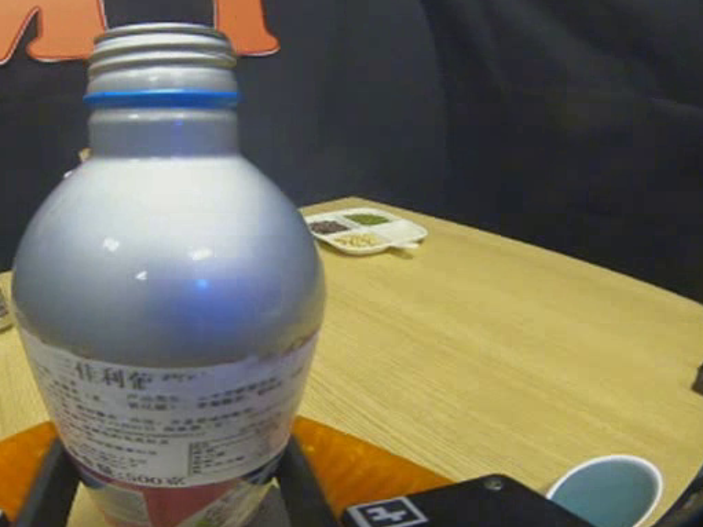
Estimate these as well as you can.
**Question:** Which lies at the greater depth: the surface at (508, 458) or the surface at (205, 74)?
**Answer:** The surface at (508, 458)

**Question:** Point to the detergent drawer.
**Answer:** I can't tell, because I don't see any detergent drawer.

